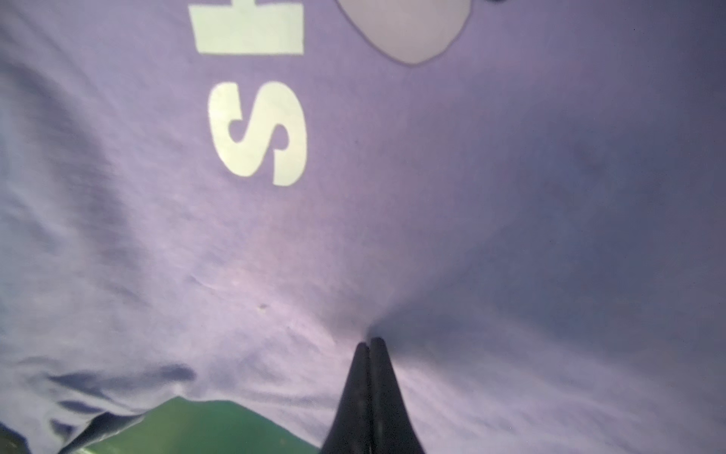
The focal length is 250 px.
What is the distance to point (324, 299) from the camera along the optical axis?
0.09 metres

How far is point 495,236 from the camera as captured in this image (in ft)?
0.24

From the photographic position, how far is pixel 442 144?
6.7 cm

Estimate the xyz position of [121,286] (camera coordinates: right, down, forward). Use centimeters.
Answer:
(-10.0, 2.8, 10.6)

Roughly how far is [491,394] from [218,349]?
0.11 metres

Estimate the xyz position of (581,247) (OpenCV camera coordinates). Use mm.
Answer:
(60, 8, 70)

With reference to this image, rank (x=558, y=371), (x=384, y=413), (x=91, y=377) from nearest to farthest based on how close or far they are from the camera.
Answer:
(x=384, y=413)
(x=558, y=371)
(x=91, y=377)

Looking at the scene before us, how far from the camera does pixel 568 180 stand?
0.07 metres

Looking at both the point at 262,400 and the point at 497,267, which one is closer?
the point at 497,267

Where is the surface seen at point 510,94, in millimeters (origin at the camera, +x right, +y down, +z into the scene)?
(35, -27, 61)

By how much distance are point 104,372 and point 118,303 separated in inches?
1.90

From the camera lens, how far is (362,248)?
83 millimetres

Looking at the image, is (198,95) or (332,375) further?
(332,375)

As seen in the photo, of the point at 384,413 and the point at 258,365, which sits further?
the point at 258,365

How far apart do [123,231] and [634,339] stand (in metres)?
0.17

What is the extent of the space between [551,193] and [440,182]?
29 millimetres

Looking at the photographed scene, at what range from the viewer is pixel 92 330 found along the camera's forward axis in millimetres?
117

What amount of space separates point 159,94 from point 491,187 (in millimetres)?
97

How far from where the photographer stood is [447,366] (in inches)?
3.60

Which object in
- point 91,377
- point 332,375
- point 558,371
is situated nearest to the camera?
point 558,371

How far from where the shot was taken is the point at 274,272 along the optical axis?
91mm

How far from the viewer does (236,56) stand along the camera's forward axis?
6.6cm

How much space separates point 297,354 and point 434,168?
0.09m
